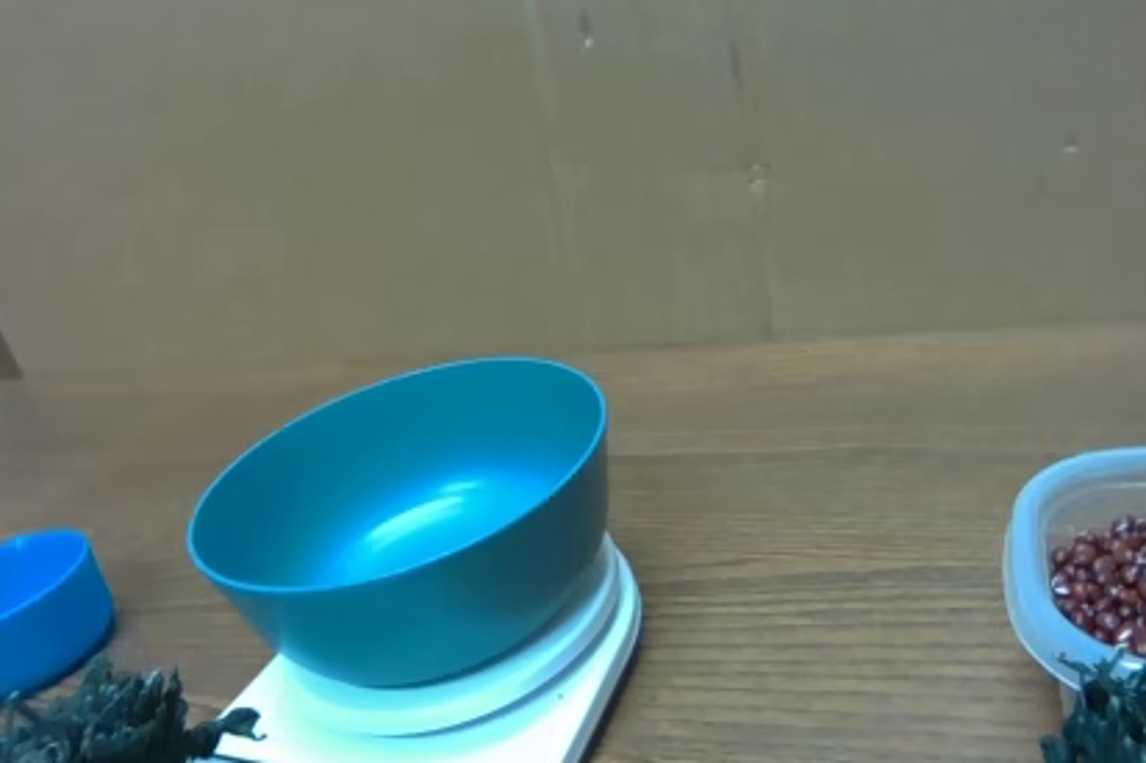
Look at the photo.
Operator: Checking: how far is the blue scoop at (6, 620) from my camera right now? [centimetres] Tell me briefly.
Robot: The z-distance from the camera to the blue scoop at (6, 620) is 41.4 centimetres.
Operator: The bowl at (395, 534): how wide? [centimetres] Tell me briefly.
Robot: The width across the bowl at (395, 534) works out to 13.3 centimetres.
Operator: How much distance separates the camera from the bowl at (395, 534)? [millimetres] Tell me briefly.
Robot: From the lens, the bowl at (395, 534) is about 419 millimetres away.
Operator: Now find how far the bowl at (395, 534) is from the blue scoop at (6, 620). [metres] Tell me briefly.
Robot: As the crow flies, the blue scoop at (6, 620) to the bowl at (395, 534) is 0.185 metres.
